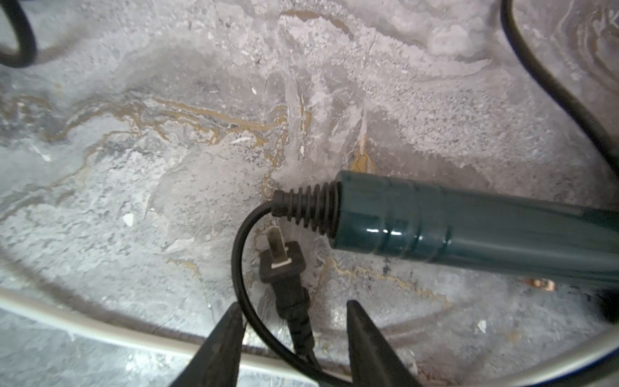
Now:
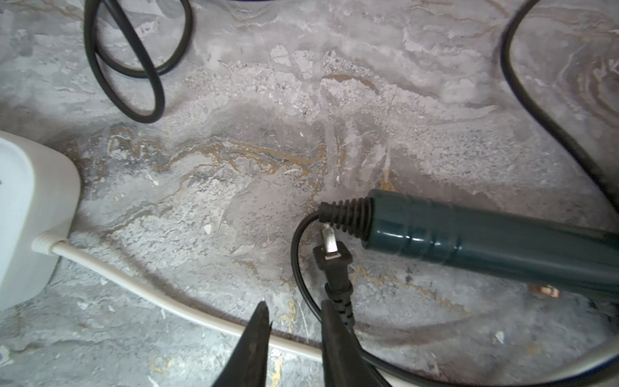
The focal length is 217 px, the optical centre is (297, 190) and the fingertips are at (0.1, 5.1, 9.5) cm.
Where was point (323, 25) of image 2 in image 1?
out of view
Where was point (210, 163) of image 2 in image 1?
[127, 129]
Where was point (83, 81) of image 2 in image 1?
out of view
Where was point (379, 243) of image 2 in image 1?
[349, 241]
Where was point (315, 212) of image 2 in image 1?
[269, 201]
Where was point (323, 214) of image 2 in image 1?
[277, 206]
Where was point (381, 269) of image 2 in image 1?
[355, 259]
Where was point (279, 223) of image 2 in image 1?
[227, 208]
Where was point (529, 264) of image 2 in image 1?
[524, 256]
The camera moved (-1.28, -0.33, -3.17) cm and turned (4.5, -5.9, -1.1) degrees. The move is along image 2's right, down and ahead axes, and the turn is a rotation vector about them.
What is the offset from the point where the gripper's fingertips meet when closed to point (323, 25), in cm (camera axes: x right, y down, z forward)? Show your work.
Same point in image 1: out of view, so can't triangulate
Depth ≈ 15.4 cm
Right of the camera ≈ 1.9 cm
Down from the camera ≈ -11.0 cm
Offset = (right, down, depth) − fingertips = (1.9, -11.0, 15.4) − (0.1, 5.1, 9.5) = (1.8, -16.1, 5.9) cm
Is that point where the fingertips would close? no
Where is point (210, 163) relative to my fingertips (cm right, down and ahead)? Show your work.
Same point in image 1: (127, 129)
Lens distortion: small
With the camera's turn undone = (127, 129) rotated by (-4.5, 5.9, 1.1) degrees = (164, 148)
Parallax in x = 164 − 210 = -46 px
Pixels from centre = 164 − 297 = -133 px
Depth = (focal length × move right − pixels from centre × move ahead) / parallax = (217 × (-1.28) − (-133) × (-3.17)) / (-46) = (-277.76 − 421.61) / (-46) = -699.37 / (-46) = 15.2 cm
Right of the camera = (x − centre x) × depth / focal length = (210 − 297) × 15.2 / 217 = -6.1 cm
Down from the camera = (y − centre y) × depth / focal length = (163 − 190) × 15.2 / 217 = -1.9 cm
Offset = (right, down, depth) − fingertips = (-6.1, -1.9, 15.2) − (0.1, 5.1, 9.5) = (-6.2, -7.0, 5.7) cm
Is that point where the fingertips would close? no
